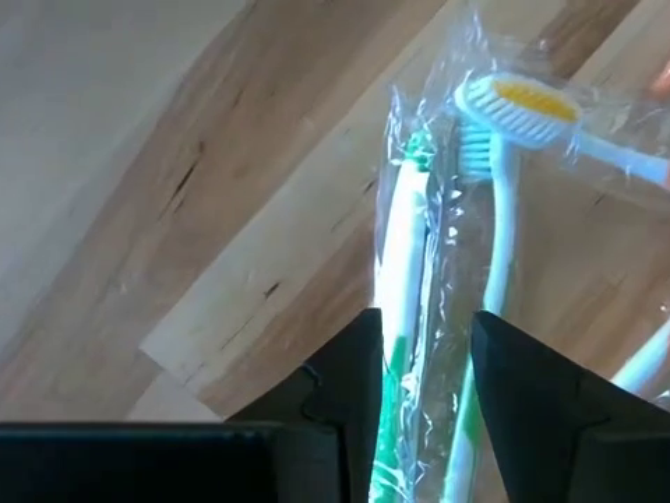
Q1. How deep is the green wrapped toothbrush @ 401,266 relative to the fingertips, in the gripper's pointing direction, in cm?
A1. 2.4 centimetres

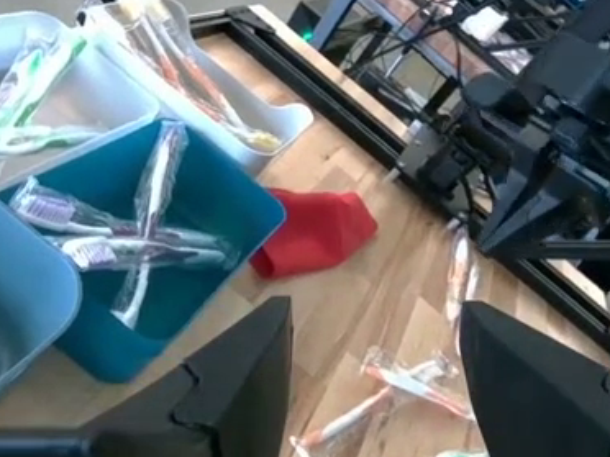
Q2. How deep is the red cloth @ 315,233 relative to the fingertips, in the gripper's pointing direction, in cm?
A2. 38.9 centimetres

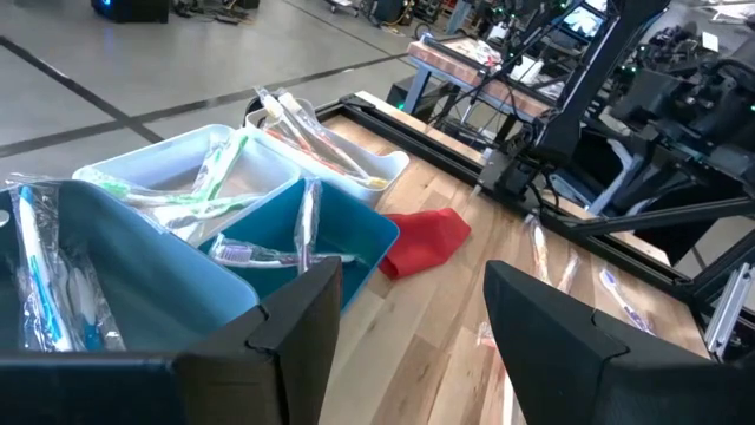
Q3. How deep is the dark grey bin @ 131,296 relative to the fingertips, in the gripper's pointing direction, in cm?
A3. 17.5 centimetres

